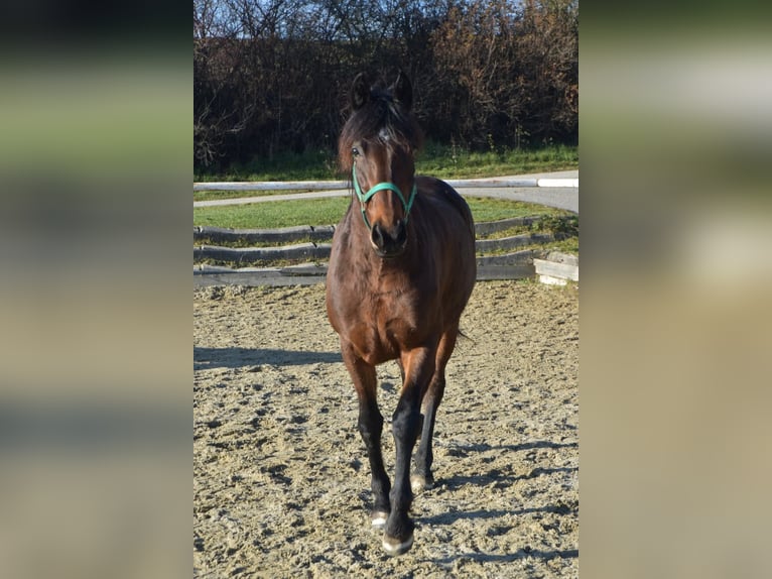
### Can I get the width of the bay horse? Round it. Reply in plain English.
0.6 metres wide.

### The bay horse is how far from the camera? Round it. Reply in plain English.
About 4.8 metres.

